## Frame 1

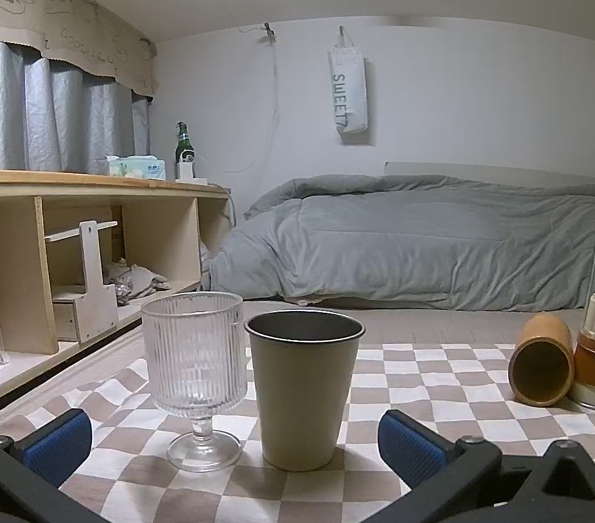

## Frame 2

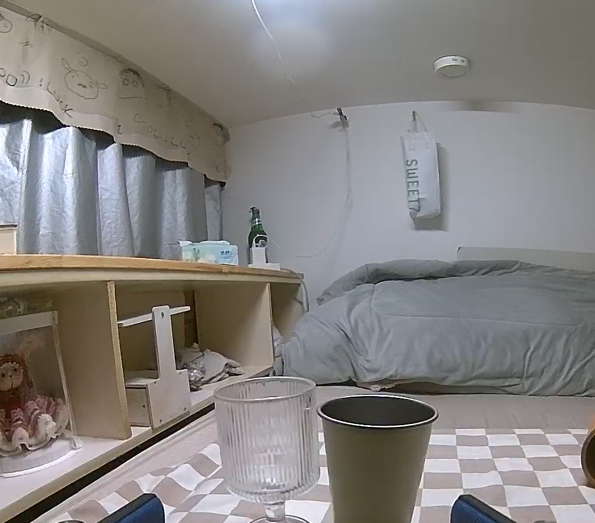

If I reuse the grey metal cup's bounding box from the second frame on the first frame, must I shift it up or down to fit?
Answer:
up
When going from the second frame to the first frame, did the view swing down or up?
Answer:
down
